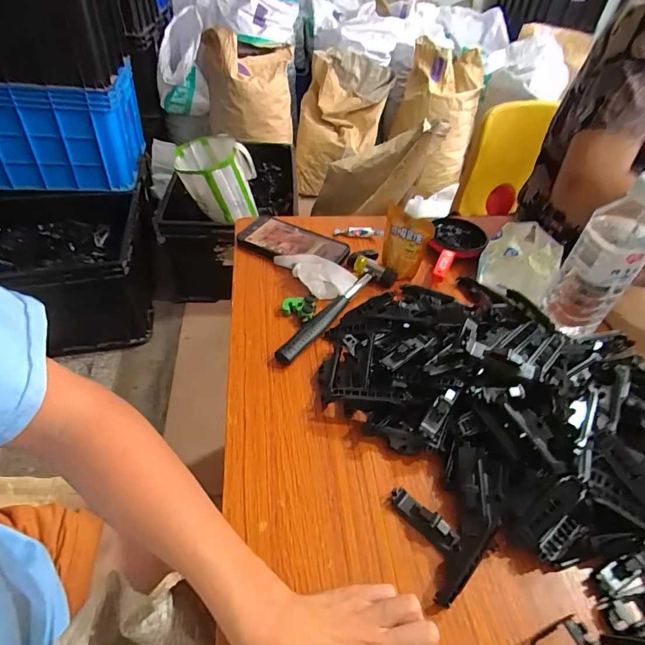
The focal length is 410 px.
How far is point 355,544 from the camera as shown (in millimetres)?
341

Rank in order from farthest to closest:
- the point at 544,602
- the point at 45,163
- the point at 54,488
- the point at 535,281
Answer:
the point at 45,163, the point at 54,488, the point at 535,281, the point at 544,602

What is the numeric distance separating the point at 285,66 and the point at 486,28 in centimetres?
132.7

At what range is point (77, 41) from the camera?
114.2cm

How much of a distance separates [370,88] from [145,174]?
1.116 m

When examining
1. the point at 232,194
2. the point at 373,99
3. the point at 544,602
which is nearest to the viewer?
the point at 544,602

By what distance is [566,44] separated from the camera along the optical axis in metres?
1.872

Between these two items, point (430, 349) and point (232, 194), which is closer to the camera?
point (430, 349)

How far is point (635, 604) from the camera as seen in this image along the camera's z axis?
320 millimetres

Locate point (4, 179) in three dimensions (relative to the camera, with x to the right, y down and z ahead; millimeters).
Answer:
(-1034, -465, 1321)

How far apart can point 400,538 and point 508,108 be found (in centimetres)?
89.2

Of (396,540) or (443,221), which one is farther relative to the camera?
(443,221)

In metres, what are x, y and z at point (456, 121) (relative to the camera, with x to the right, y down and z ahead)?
(0.580, -0.871, 1.755)

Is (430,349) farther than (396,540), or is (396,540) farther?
(430,349)

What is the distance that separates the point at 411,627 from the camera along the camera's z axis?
276 millimetres

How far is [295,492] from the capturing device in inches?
14.30

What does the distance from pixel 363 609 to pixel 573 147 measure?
1.967ft

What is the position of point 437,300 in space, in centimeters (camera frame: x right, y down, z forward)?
(15.4, -3.0, 54.1)

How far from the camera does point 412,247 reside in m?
0.554

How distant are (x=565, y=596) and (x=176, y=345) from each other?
1195 mm

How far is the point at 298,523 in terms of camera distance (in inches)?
13.61

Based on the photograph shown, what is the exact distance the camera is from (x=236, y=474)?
1.228 ft

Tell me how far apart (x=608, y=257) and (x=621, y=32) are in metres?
0.349
